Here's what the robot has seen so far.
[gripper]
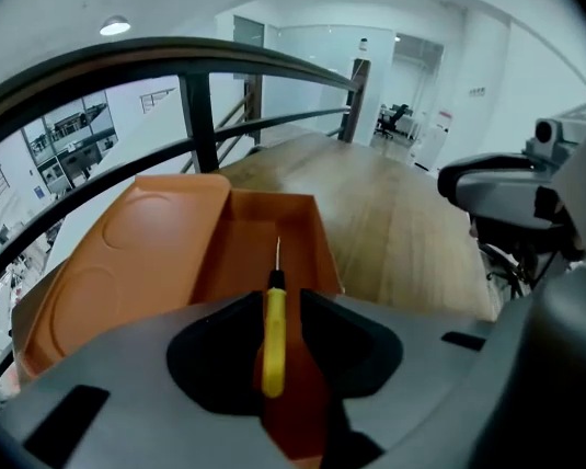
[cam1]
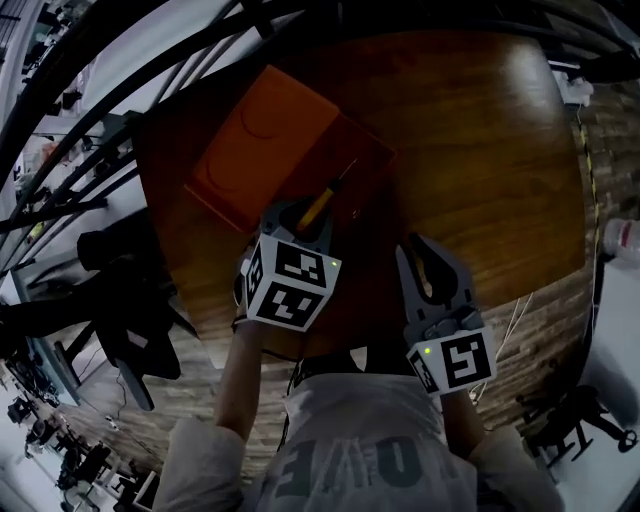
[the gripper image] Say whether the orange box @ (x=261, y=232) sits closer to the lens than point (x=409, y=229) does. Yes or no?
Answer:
yes
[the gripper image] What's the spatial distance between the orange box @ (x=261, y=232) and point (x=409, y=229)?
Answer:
23.9 cm
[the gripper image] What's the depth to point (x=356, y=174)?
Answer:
35.5 cm
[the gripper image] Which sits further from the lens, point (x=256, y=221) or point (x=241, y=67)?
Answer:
point (x=241, y=67)
